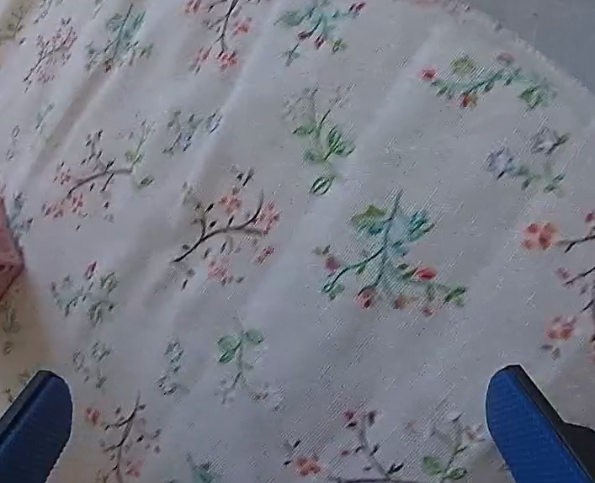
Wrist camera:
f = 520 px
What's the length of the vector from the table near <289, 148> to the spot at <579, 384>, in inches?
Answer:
About 5.7 inches, straight-line.
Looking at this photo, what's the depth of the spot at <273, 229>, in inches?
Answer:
Somewhere near 8.4 inches.
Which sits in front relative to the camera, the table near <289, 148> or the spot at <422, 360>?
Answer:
The spot at <422, 360> is nearer the lens.
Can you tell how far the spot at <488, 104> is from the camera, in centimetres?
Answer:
Roughly 18.0 centimetres from the viewpoint.
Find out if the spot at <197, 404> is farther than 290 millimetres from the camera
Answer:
no
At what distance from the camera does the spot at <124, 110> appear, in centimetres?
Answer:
The camera is 26.4 centimetres from the spot at <124, 110>.
